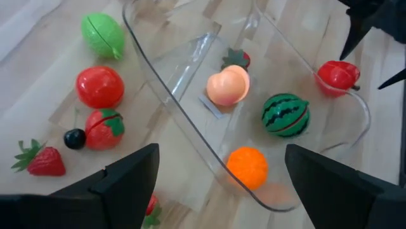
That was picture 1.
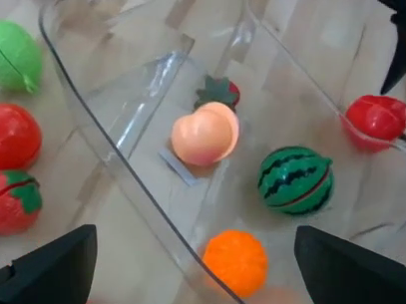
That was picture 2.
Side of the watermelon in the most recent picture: right.
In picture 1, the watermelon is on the right.
